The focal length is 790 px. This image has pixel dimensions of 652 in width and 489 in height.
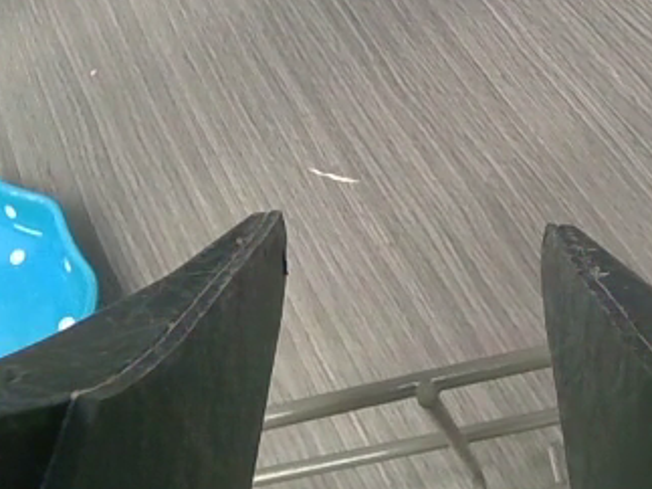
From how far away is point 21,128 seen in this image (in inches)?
17.39

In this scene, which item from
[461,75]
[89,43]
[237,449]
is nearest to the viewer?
[237,449]

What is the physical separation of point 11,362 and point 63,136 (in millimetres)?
367

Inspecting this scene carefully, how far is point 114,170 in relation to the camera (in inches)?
16.33

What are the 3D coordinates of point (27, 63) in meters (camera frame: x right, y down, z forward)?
(-0.168, -0.103, 0.461)

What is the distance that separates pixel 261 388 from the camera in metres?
0.135

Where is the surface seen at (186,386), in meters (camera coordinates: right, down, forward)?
(-0.016, 0.016, 0.096)

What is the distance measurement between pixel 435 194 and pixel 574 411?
250mm

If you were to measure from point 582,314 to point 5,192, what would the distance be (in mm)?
345

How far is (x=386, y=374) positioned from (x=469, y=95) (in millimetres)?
140

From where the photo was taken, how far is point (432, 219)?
358 mm

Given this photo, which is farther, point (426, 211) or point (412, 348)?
point (426, 211)

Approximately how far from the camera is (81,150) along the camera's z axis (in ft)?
1.396

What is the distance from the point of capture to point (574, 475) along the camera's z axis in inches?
4.59

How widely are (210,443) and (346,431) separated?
0.759ft

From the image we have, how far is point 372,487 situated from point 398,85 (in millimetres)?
187

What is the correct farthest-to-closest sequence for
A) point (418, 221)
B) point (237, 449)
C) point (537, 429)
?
point (418, 221)
point (537, 429)
point (237, 449)

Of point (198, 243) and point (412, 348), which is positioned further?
point (198, 243)

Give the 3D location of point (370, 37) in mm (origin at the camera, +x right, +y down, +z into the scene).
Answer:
(23, -109, 407)

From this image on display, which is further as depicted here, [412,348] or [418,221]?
[418,221]

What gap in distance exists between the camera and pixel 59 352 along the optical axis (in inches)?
3.52

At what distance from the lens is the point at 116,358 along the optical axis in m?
0.087

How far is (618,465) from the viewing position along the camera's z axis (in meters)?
0.090
